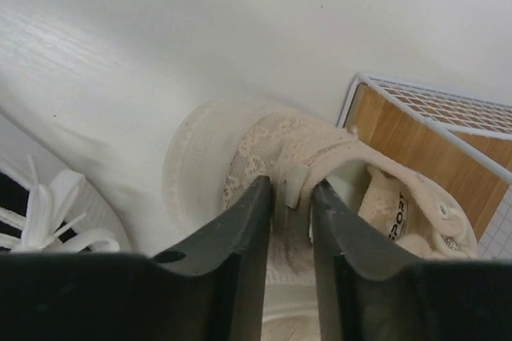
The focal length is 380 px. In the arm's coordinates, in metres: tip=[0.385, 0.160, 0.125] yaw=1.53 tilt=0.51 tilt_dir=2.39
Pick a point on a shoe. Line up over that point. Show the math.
Shoe: at (44, 204)
Going straight down, the gripper lands at: (290, 187)
Gap right in the picture ≈ -0.105 m
Gap up in the picture ≈ -0.031 m
Picture right, in the arm's axes = (cos(yaw), sin(yaw)) = (cos(1.53), sin(1.53)) = (0.041, 0.999)
Picture up, in the arm's axes = (-sin(yaw), cos(yaw)) = (-0.999, 0.041)
Move = gap right × picture right + gap up × picture up = -0.105 × (0.041, 0.999) + (-0.031) × (-0.999, 0.041) = (0.027, -0.106) m
New position = tip + move = (0.385, 0.160) + (0.027, -0.106) = (0.412, 0.054) m
Length of the move = √(0.027² + (-0.106)²) = 0.109 m
Lined up before moving (within 0.02 m)? 0.109 ≥ 0.02, so no
